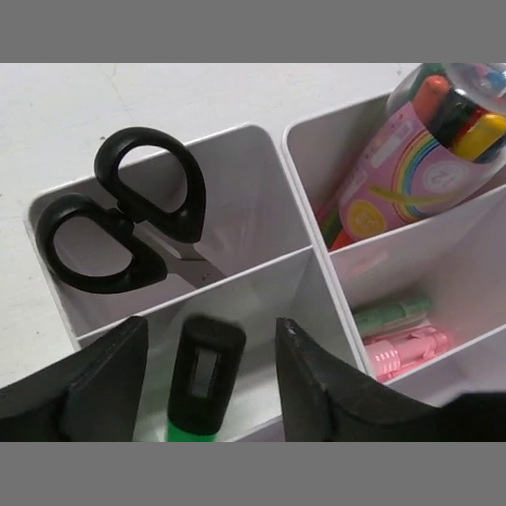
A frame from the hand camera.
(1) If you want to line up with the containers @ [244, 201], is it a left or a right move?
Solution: Right.
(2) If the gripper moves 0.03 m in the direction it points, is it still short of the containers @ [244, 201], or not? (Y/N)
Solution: Y.
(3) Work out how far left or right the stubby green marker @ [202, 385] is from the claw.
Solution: Left 0.004 m.
